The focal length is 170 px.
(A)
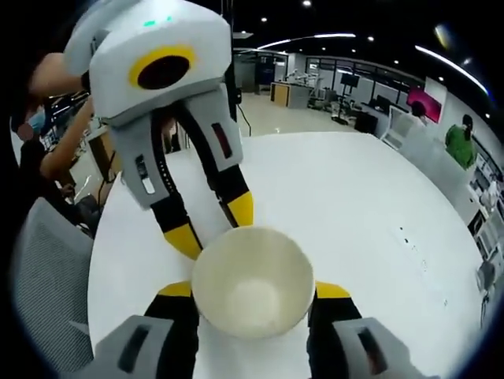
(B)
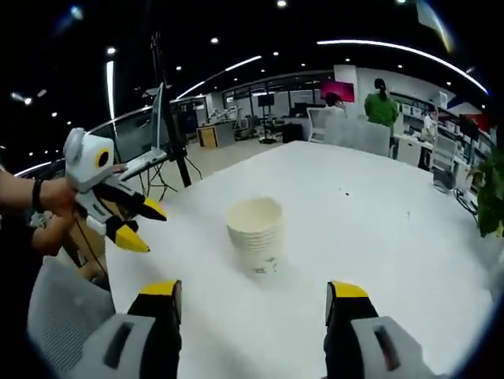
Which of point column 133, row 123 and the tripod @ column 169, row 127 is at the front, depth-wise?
tripod @ column 169, row 127
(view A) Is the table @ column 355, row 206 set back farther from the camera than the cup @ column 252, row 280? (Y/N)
Y
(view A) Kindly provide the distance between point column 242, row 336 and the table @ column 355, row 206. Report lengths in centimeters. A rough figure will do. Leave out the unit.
33
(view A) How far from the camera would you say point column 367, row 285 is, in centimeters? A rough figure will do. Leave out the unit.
18
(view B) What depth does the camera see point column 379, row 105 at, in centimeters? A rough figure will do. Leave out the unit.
133
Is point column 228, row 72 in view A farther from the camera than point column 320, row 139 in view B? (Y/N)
N
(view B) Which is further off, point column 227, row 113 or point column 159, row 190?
point column 227, row 113
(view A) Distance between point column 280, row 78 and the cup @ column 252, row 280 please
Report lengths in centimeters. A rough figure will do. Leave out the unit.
637
